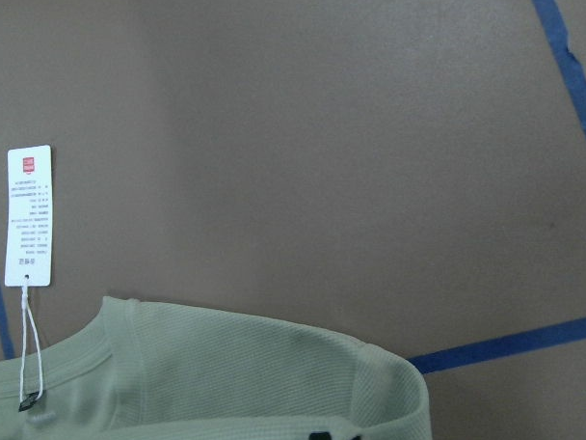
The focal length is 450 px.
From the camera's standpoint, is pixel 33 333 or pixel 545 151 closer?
pixel 545 151

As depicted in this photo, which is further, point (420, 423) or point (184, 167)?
point (184, 167)

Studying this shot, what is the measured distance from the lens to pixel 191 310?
0.28 meters

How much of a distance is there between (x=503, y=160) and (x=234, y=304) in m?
0.17

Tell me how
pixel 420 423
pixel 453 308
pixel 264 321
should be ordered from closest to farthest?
pixel 420 423
pixel 453 308
pixel 264 321

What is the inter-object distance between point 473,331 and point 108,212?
239 millimetres

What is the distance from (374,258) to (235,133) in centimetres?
11.5

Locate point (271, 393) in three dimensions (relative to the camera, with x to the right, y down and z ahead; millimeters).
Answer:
(-13, 100, 258)

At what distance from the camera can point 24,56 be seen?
33.5cm

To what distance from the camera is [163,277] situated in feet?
0.94

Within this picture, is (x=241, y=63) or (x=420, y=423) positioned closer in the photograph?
(x=420, y=423)

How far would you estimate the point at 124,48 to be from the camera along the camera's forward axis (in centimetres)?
30.8

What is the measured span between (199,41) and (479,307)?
234mm

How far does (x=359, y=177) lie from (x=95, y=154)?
0.18 meters

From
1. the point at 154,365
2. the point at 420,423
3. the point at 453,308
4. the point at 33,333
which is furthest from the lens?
the point at 33,333

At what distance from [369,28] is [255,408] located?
0.758 feet

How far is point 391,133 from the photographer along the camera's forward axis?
0.25 metres

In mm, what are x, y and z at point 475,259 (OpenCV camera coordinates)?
(96, 21, 234)

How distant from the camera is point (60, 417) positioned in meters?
0.30

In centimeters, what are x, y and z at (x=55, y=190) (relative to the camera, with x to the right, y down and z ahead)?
(-16.9, -2.1, 31.8)

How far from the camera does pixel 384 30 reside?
10.08 inches

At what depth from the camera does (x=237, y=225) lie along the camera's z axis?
275 mm

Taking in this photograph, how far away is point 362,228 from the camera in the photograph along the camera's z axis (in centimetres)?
25.3
